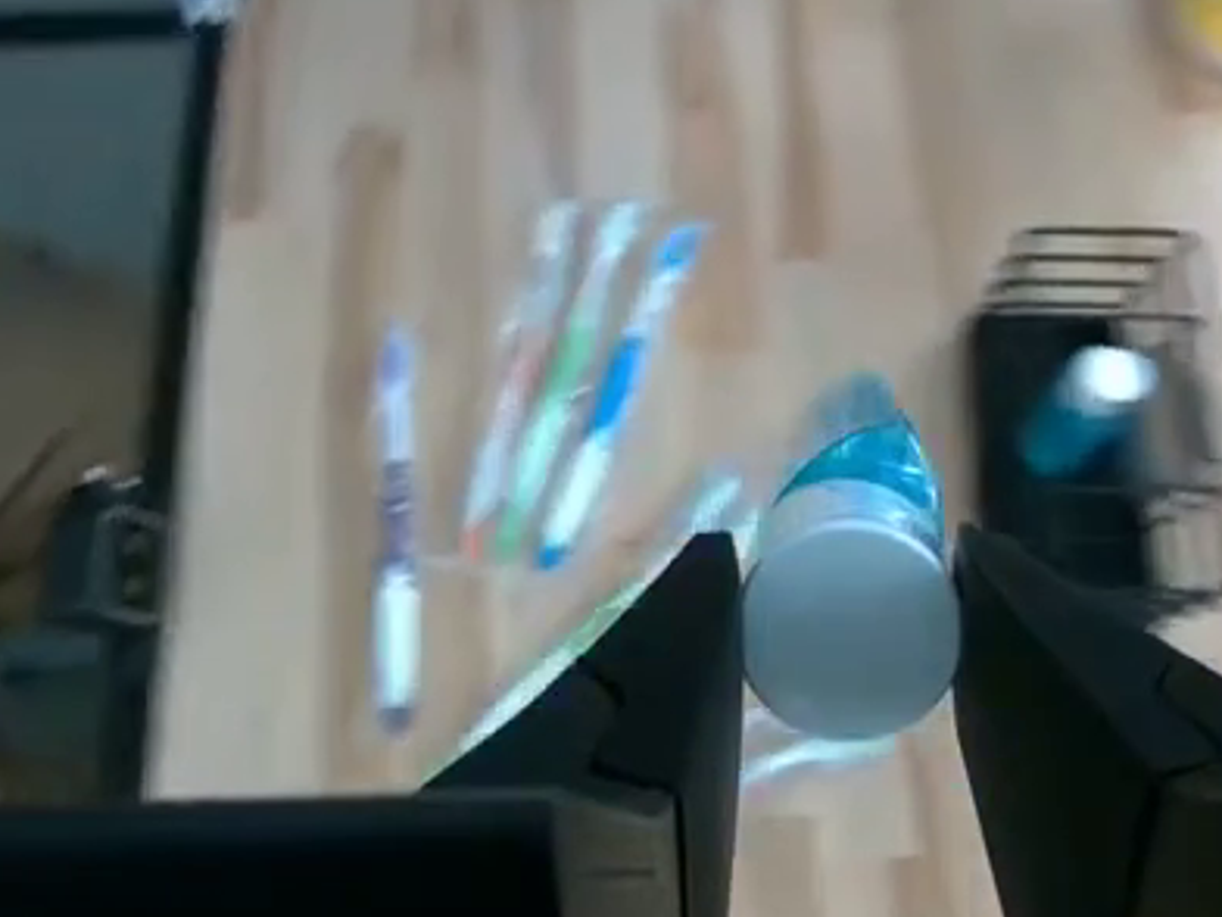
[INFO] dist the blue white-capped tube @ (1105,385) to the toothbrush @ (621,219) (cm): 25.7
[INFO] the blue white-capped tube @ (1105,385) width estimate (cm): 3.4
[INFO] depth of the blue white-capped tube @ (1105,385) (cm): 40.4
